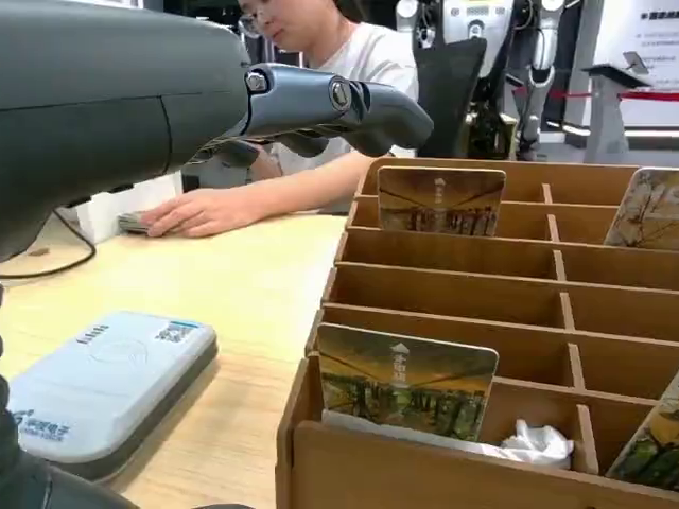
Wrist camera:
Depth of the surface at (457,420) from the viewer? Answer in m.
Approx. 0.15 m.
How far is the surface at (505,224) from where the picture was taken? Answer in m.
Approx. 0.22 m.
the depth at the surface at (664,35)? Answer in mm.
Approx. 3018 mm.
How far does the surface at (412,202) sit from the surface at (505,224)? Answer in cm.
Approx. 5 cm.
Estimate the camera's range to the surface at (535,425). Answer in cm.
Approx. 16 cm.
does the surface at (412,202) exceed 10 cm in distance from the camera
Yes.
